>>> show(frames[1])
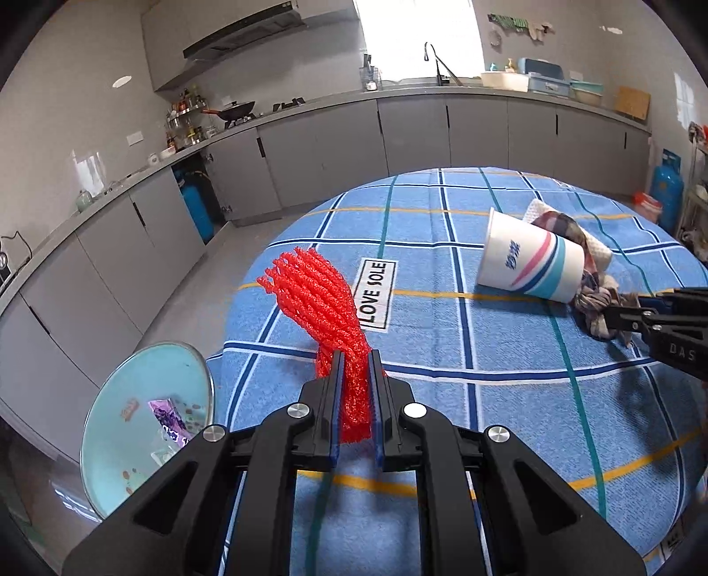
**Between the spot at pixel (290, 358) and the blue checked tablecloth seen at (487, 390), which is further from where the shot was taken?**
The spot at pixel (290, 358).

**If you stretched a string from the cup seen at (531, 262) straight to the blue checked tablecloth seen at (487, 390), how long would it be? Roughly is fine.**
0.10 m.

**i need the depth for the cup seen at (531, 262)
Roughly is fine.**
0.18 m.

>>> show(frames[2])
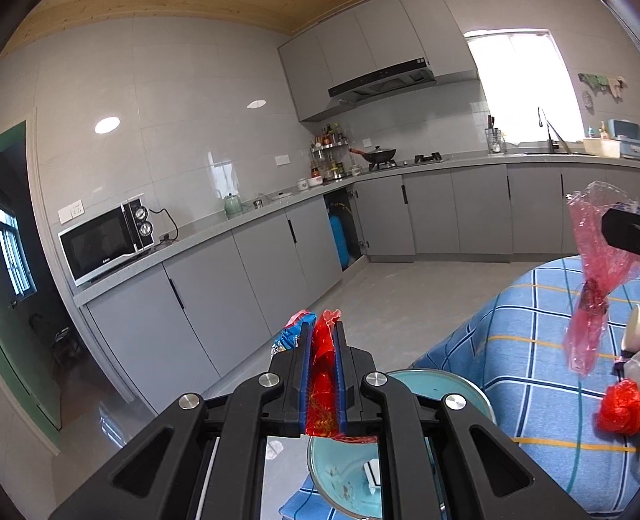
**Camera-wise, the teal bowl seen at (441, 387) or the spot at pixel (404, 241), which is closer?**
The teal bowl seen at (441, 387).

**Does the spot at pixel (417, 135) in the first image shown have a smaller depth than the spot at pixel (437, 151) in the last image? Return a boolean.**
True

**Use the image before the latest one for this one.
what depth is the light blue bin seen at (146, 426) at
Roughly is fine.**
0.26 m.

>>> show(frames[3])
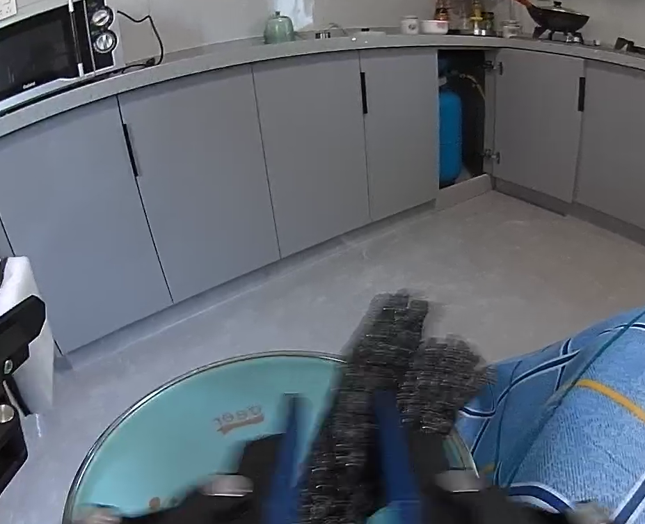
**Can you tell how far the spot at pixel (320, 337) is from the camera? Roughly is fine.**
1.25 m.

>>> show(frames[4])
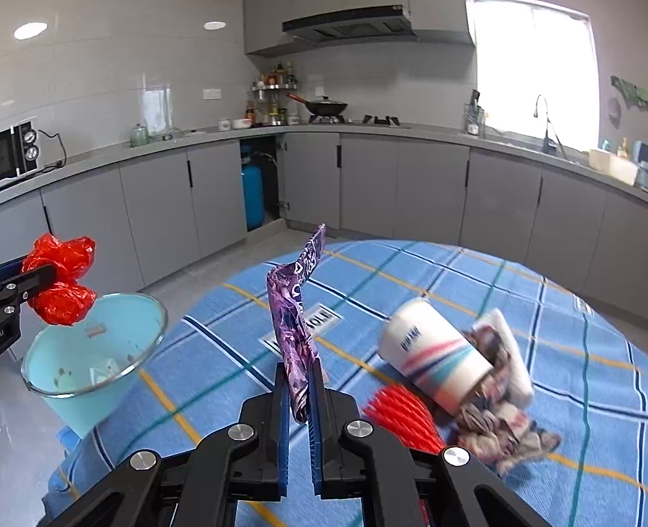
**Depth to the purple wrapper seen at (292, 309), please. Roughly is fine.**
0.13 m.

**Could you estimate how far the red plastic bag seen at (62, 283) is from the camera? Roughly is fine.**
0.17 m.

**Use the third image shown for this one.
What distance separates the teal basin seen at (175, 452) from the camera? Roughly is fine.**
0.27 m.

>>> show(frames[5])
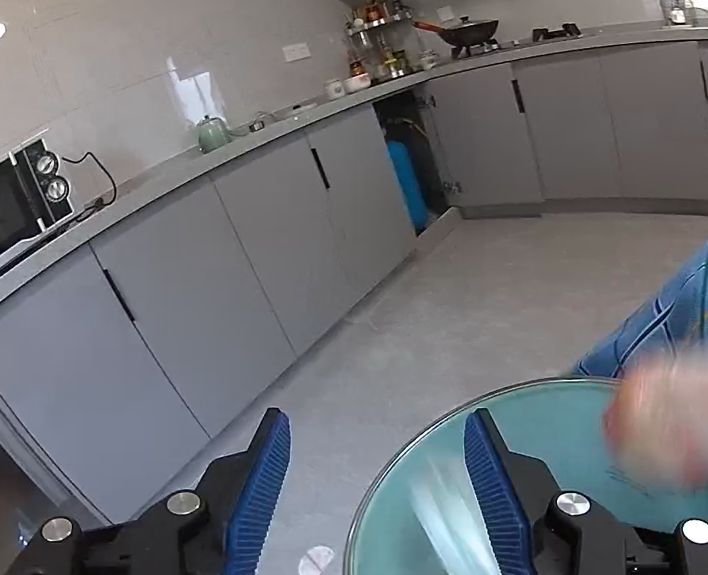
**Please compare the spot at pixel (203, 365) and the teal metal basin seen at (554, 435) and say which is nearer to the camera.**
The teal metal basin seen at (554, 435).

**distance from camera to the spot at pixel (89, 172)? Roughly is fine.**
1.43 m.

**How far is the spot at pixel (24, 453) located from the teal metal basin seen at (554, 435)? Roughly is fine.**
1.69 m.

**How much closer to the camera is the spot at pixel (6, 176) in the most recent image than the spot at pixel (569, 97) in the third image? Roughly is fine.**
0.69 m.

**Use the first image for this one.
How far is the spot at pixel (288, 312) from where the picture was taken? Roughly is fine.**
0.15 m.

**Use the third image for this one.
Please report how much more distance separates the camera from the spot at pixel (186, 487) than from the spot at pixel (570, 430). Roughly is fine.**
0.09 m.

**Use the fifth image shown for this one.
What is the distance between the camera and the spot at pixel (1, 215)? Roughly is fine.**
0.87 m.

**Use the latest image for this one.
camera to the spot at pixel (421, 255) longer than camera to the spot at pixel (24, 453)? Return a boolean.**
True

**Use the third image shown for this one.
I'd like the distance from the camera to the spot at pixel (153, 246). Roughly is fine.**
1.21 m.

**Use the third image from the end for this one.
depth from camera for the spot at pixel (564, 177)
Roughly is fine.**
1.73 m.

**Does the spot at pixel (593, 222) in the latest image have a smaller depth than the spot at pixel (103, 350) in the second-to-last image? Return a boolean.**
False

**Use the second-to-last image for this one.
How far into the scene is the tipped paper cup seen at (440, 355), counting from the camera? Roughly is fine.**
0.23 m.

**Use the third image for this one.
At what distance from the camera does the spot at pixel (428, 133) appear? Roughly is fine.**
1.68 m.

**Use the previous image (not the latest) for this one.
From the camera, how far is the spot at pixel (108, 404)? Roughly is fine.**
0.25 m.

